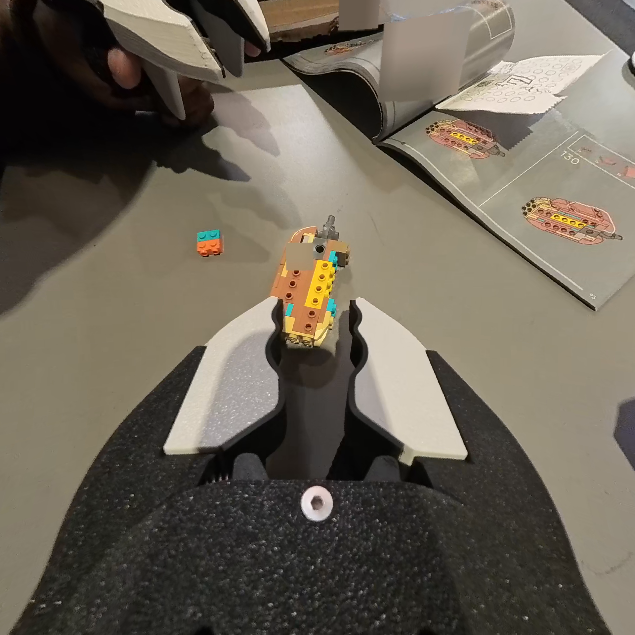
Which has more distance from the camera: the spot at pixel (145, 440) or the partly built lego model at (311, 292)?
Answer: The farther one is the partly built lego model at (311, 292).
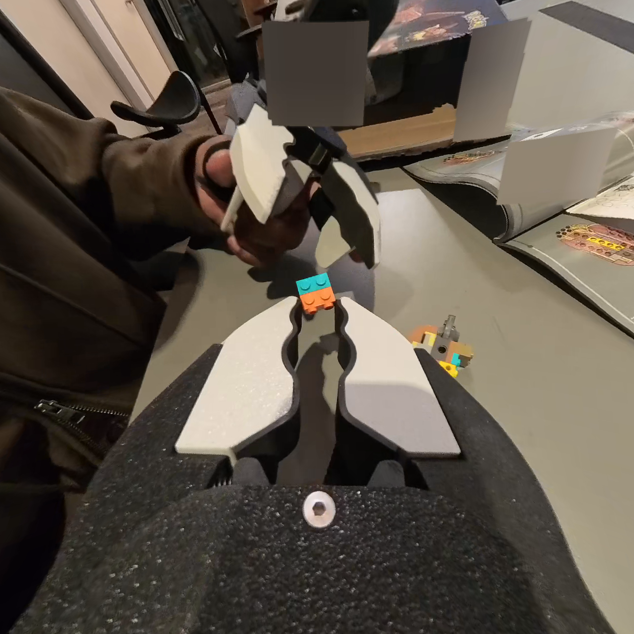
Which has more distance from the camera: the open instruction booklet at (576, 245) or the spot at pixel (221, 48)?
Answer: The farther one is the spot at pixel (221, 48).
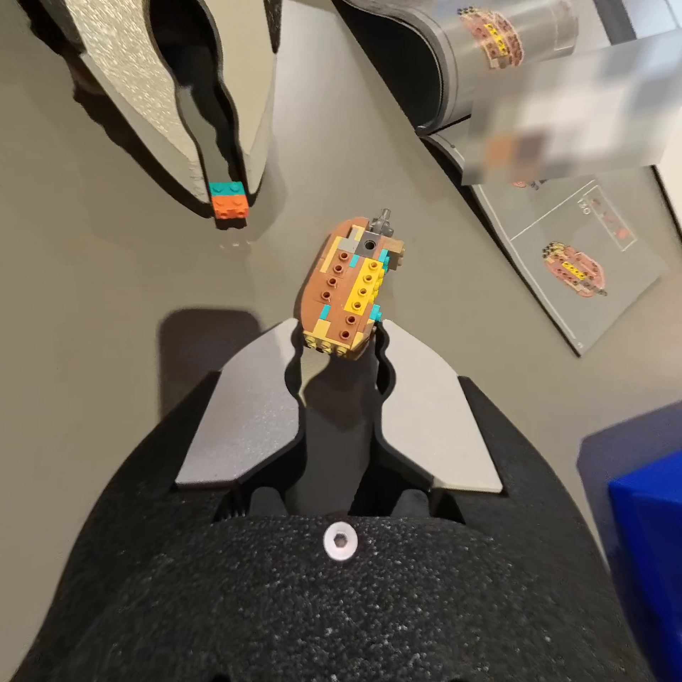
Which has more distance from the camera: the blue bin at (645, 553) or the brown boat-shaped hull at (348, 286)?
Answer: The farther one is the blue bin.
